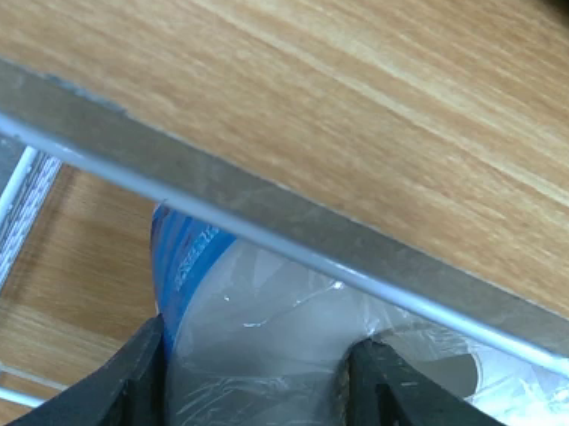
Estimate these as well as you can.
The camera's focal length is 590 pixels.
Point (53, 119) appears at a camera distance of 6.2 centimetres.
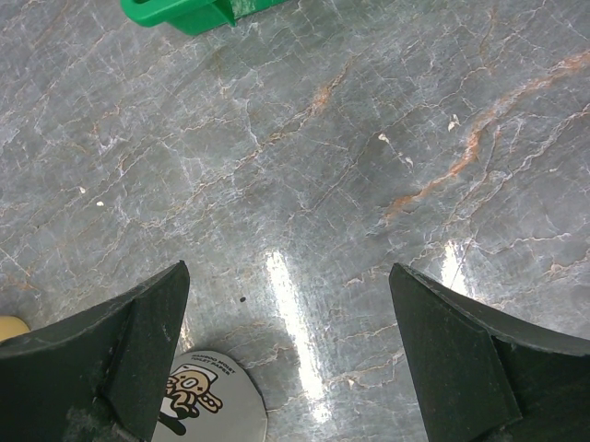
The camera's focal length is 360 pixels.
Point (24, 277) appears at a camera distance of 38.0 centimetres.
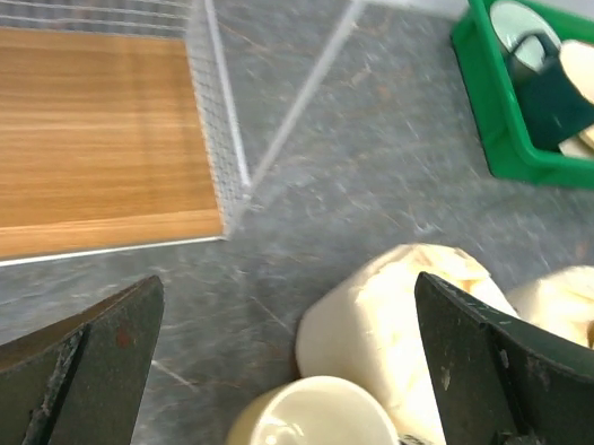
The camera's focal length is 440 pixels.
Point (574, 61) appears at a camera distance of 42.4 centimetres.
